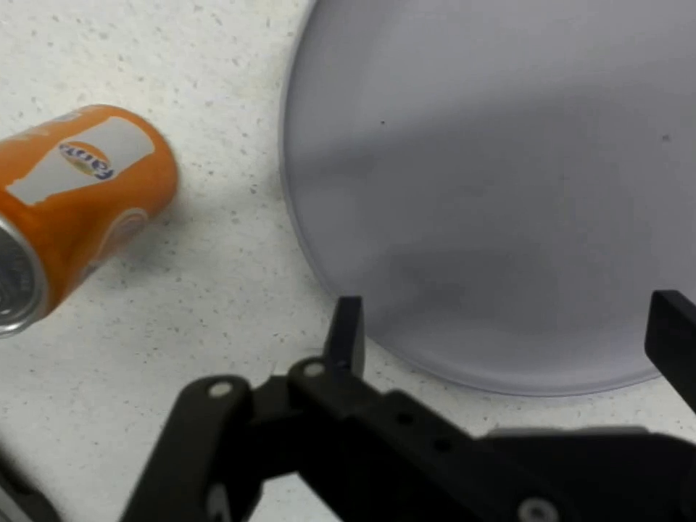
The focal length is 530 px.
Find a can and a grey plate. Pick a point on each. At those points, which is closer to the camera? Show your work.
Can: pixel (48, 196), depth: about 17.2 cm
Grey plate: pixel (557, 156), depth: about 24.7 cm
Compare the depths: 17.2 < 24.7
Closer to the camera: can
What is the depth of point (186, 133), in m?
0.25
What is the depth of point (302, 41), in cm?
21.3
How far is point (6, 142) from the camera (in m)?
0.18
